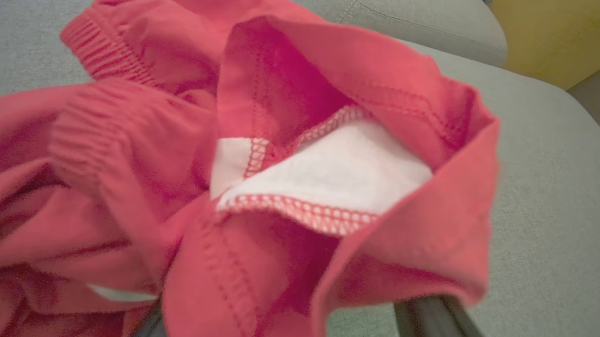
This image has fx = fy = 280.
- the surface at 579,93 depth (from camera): 77 cm
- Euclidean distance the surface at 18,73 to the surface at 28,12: 7 cm
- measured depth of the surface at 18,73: 18 cm
